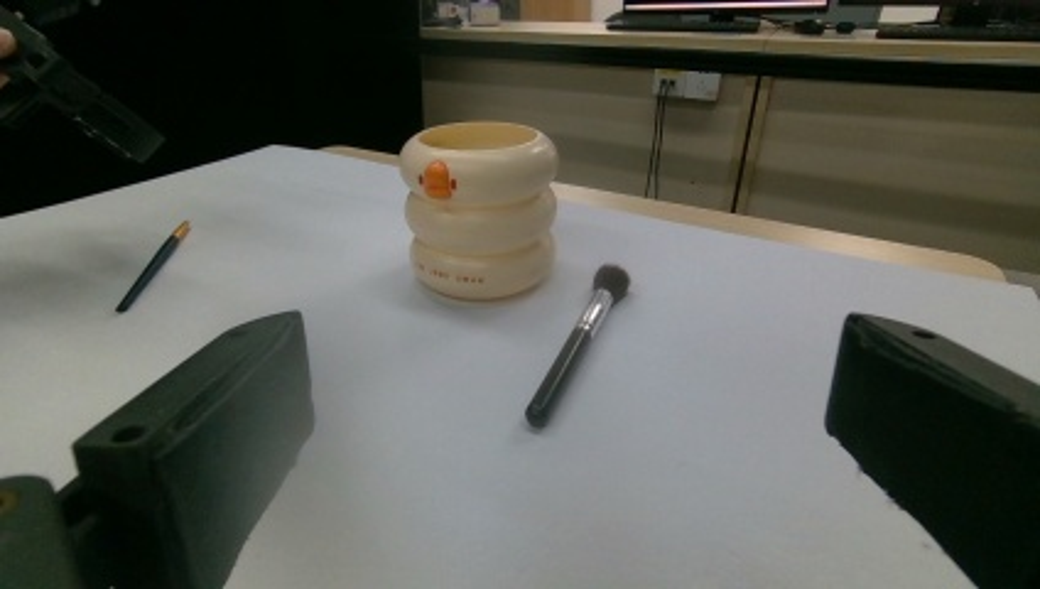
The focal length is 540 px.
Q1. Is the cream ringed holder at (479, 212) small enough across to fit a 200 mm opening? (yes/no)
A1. Yes.

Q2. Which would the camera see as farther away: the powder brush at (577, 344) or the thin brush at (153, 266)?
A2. The thin brush.

